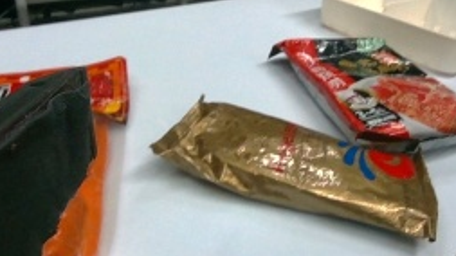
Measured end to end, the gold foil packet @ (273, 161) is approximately 19 cm.
